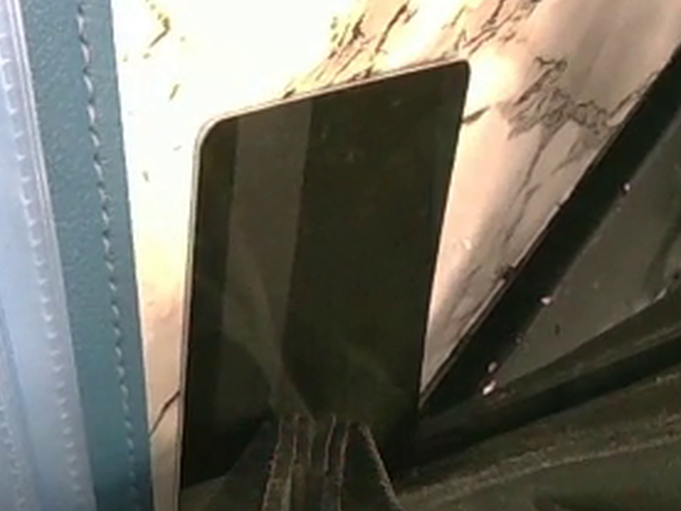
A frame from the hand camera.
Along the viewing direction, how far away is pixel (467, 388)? about 0.220 meters
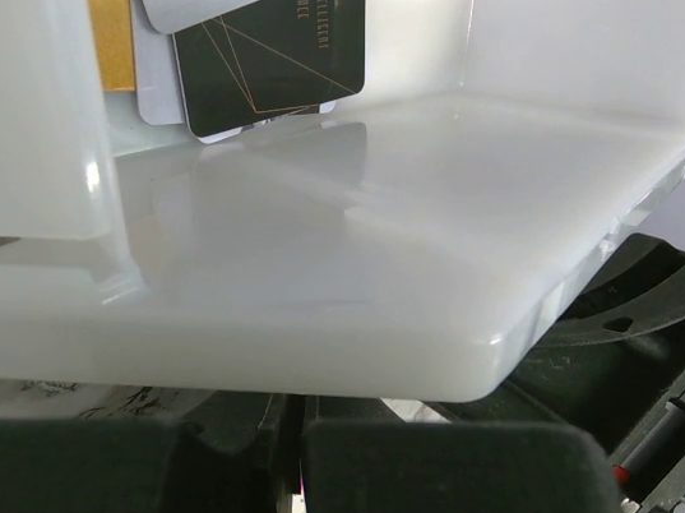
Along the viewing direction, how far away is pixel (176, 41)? about 0.091 meters
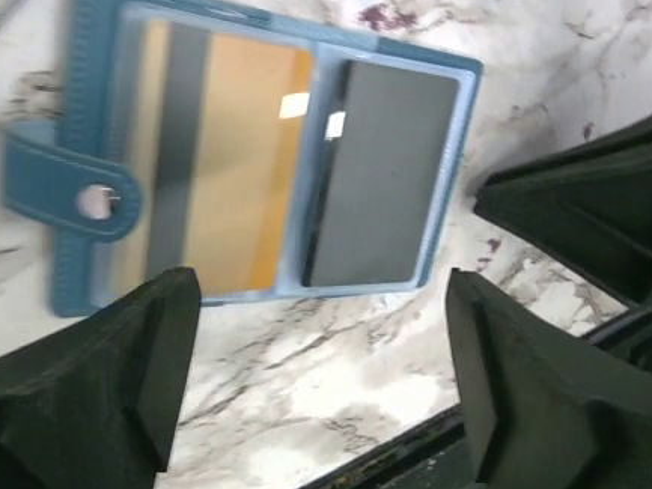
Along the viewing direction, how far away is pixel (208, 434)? about 0.244 meters
